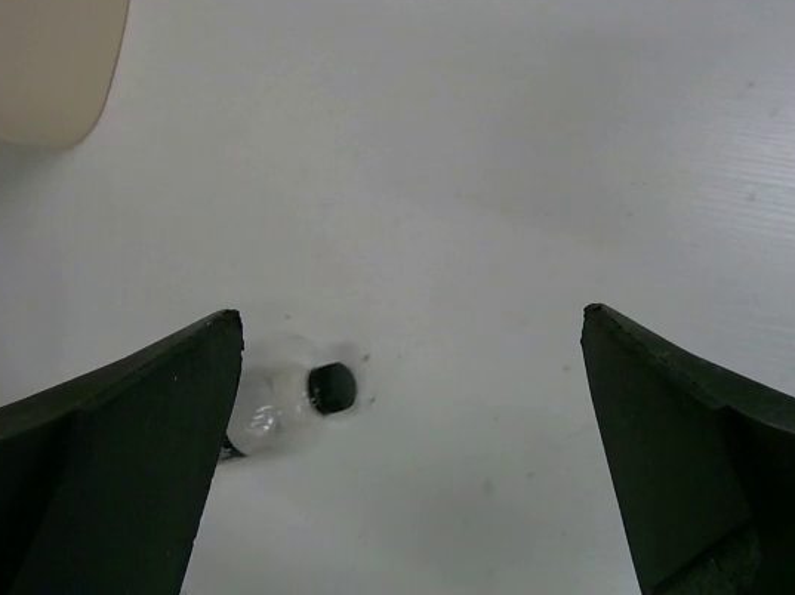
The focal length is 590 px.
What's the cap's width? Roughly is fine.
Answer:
0.03 metres
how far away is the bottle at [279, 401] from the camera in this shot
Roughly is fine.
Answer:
0.36 metres
